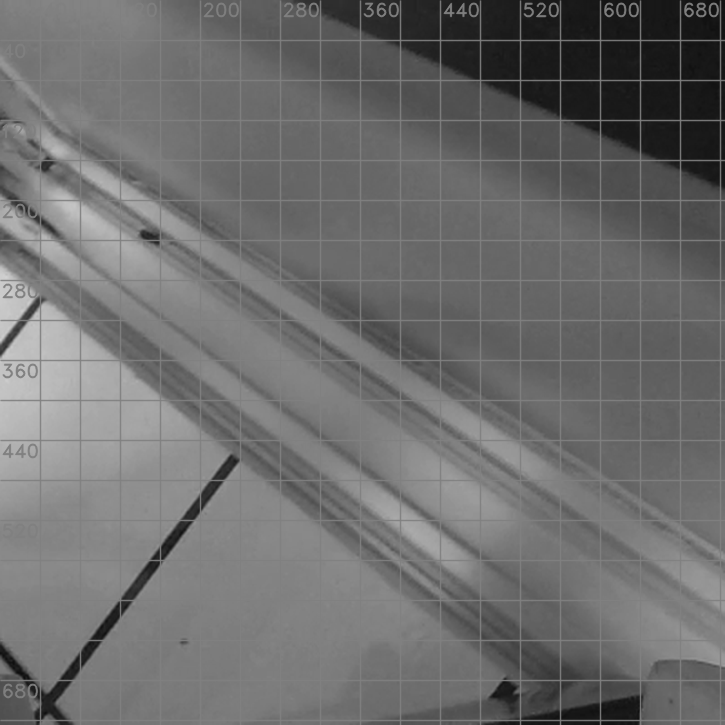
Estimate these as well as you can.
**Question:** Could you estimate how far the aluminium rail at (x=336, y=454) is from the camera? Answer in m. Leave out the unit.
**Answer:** 0.211

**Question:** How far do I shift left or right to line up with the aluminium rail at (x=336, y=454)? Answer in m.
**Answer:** right by 0.003

